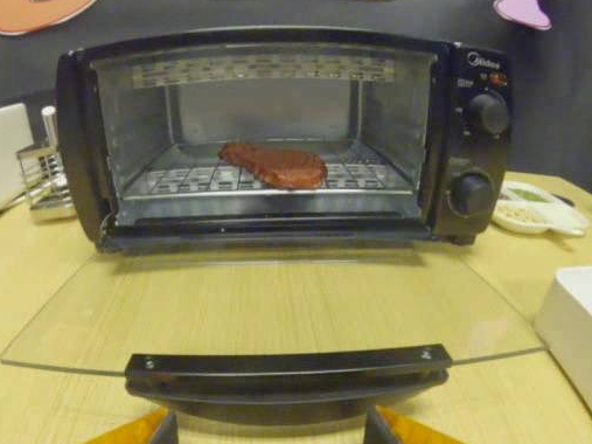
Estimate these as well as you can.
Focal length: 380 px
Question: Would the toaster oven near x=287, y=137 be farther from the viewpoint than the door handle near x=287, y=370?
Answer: Yes

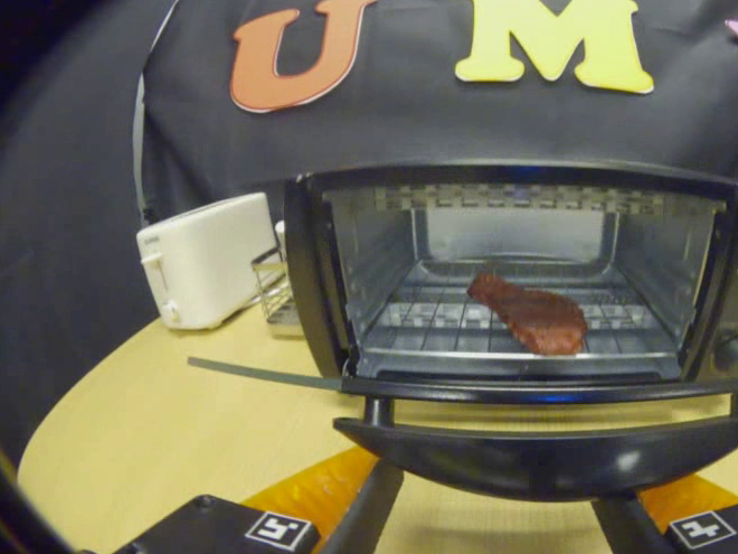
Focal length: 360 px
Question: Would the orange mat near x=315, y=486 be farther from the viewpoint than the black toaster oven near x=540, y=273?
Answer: No

